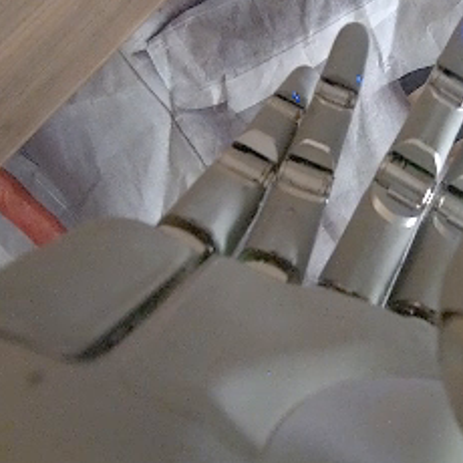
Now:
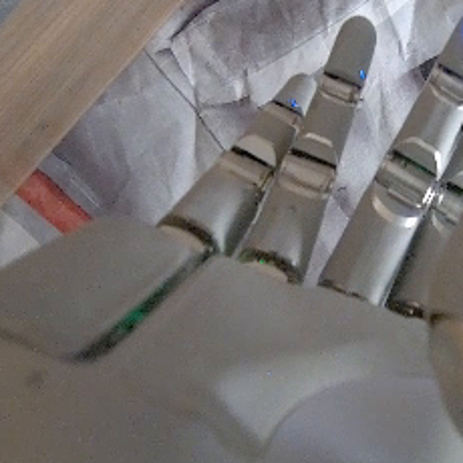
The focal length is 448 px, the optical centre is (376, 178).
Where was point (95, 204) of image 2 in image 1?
[62, 206]
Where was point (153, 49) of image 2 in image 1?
[129, 50]
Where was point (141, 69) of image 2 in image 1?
[116, 70]
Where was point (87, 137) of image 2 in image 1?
[56, 138]
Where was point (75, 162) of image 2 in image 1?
[42, 162]
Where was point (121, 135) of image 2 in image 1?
[92, 137]
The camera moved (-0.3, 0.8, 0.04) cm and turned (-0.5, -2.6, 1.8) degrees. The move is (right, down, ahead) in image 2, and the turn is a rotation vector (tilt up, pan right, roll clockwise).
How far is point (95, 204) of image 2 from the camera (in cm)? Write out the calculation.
In image 1: (62, 206)
Lens distortion: small
Without the rotation = (62, 206) rotated by (0.5, 2.6, -1.8) degrees = (92, 211)
Disparity in y = 211 - 204 = 7 px, too small to triangulate
Estimated depth ≈ 55.2 cm
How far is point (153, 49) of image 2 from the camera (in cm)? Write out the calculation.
In image 1: (129, 50)
Lens distortion: small, but non-square pixels can throw off triangulation
Estimated depth ≈ 50.2 cm
